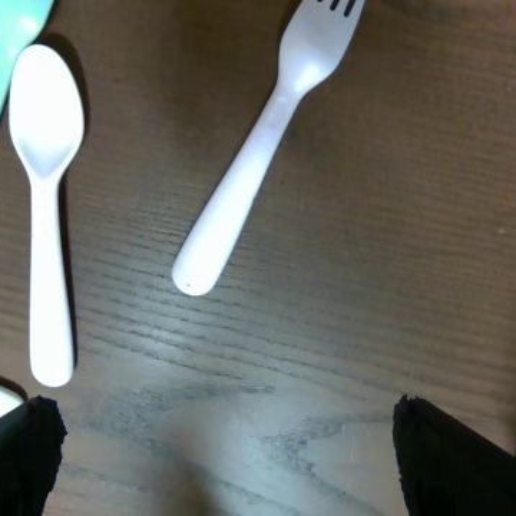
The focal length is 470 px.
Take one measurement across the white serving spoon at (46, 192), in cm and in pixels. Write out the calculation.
Physical size ≈ 15.9 cm
Edge pixels: (46, 48), (46, 384)
Size in the image = 384 − 48 = 336 px
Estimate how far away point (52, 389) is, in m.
0.244
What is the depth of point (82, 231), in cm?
22.2
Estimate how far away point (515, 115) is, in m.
0.204
